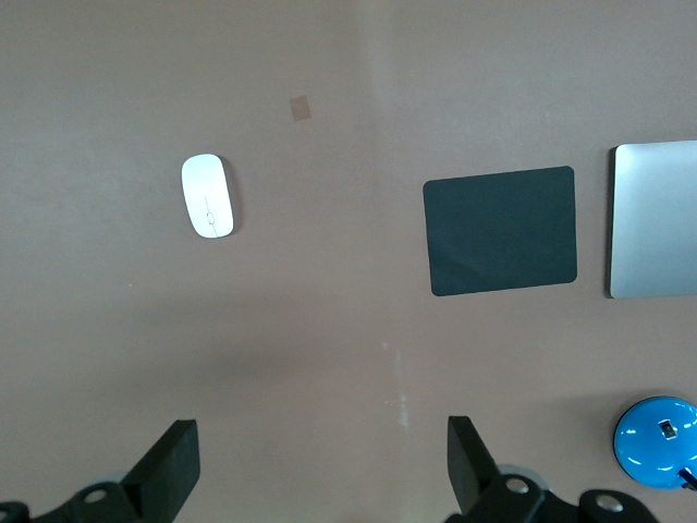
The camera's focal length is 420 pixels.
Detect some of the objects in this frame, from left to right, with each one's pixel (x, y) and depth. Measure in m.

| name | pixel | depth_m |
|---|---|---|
| white computer mouse | [205, 184] | 0.573 |
| black mouse pad | [515, 229] | 0.585 |
| silver laptop | [653, 247] | 0.582 |
| blue round device | [656, 439] | 0.615 |

